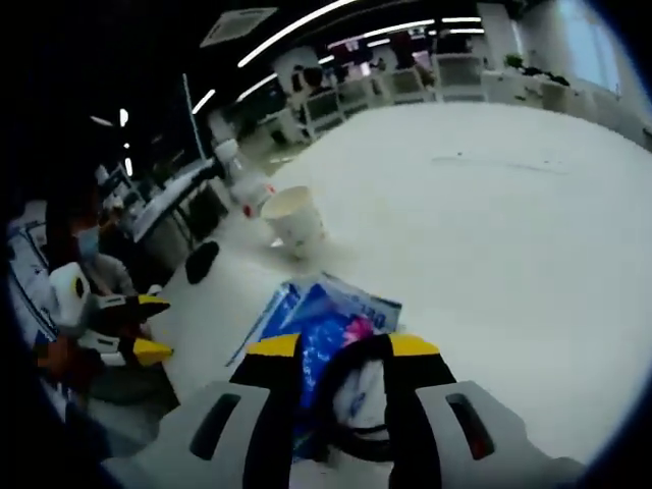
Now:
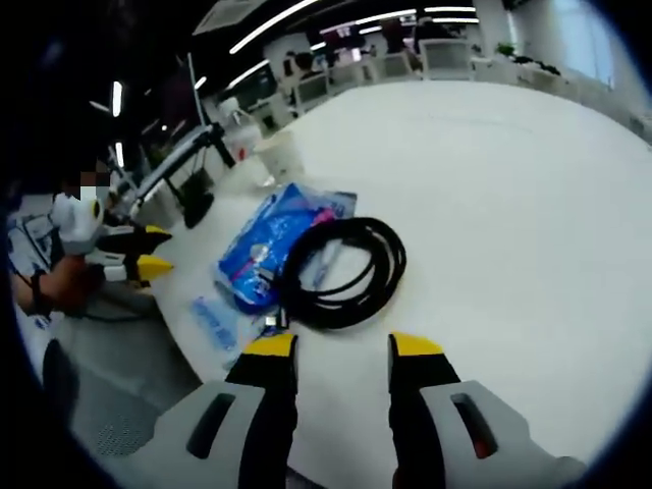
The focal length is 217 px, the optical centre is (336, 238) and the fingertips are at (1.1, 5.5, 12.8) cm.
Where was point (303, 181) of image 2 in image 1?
[326, 262]
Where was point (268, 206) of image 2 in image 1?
[286, 300]
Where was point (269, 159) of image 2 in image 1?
[281, 228]
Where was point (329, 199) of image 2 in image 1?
[364, 303]
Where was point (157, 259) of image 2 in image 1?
[155, 344]
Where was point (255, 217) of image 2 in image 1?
[271, 309]
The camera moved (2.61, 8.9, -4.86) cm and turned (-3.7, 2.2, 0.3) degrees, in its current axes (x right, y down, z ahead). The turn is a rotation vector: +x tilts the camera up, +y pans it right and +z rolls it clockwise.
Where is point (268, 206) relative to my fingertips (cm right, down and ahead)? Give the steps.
In image 1: (286, 300)
Lens distortion: small
With the camera's turn undone = (286, 300) rotated by (3.7, -2.2, -0.3) degrees = (278, 286)
Shift in y = 286 - 206 = 80 px
Pixels from centre = 286 - 238 = 48 px
Depth = (focal length * move down - pixels from centre * move ahead) / shift = (217 * 8.9 - 48 * (-4.86)) / 80 = (1931.3 - (-233.28)) / 80 = 2164.58 / 80 = 27.1 cm
Right of the camera ~ -8.9 cm
Down from the camera ~ -4.2 cm
Offset = (right, down, depth) - fingertips = (-8.9, -4.2, 27.1) - (1.1, 5.5, 12.8) = (-10.0, -9.7, 14.3) cm
Between the fingers? no
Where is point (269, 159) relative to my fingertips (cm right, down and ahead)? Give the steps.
In image 1: (281, 228)
Lens distortion: too large to triangulate
Estimated depth ~ 29.2 cm
Right of the camera ~ -9.9 cm
Down from the camera ~ -11.6 cm
Offset = (right, down, depth) - fingertips = (-9.9, -11.6, 29.2) - (1.1, 5.5, 12.8) = (-11.0, -17.1, 16.4) cm
Between the fingers? no
